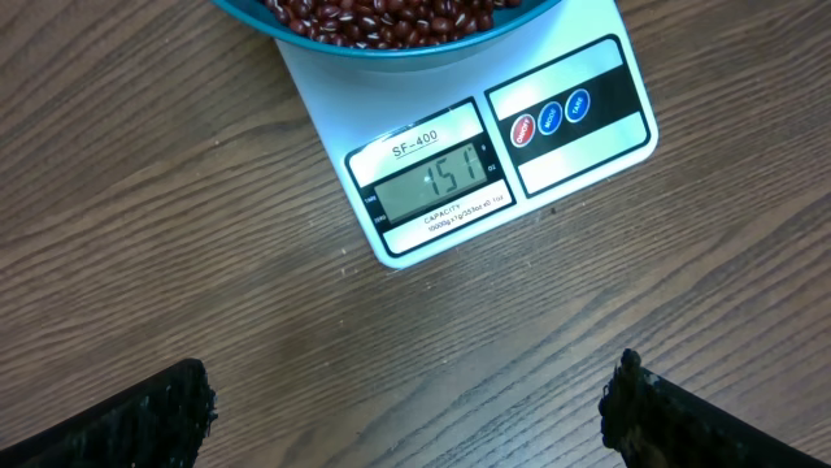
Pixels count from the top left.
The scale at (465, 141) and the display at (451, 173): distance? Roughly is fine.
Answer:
17 mm.
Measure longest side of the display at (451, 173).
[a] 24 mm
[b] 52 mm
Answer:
[b]
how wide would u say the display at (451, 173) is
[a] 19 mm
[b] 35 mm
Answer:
[a]
